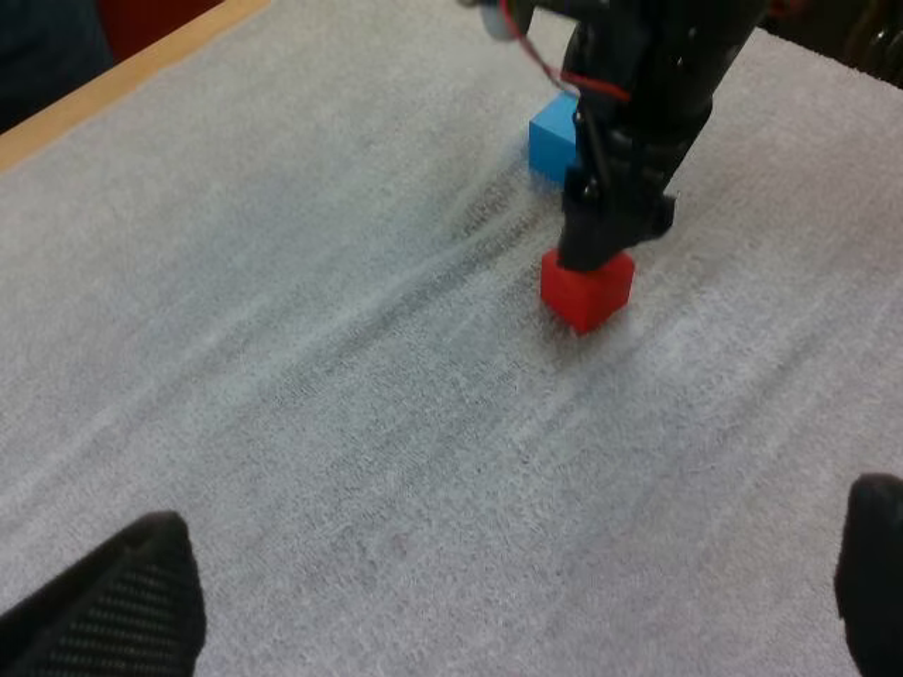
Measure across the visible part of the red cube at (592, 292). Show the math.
Real size ~ 5.3 cm
Opposite edges: (541, 290), (630, 295)
Size in the image = sqrt((630 - 541)**2 + (295 - 290)**2) = 89 px
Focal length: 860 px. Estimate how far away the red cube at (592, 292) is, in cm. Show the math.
Distance = focal length * real size / size in the image = 860 * 5.3 / 89 = 51.2 cm
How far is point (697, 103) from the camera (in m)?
0.37
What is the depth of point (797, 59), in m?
0.66
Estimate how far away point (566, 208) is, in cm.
43.7
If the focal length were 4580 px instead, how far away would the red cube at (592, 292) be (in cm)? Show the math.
Distance = focal length * real size / size in the image = 4580 * 5.3 / 89 = 272.7 cm
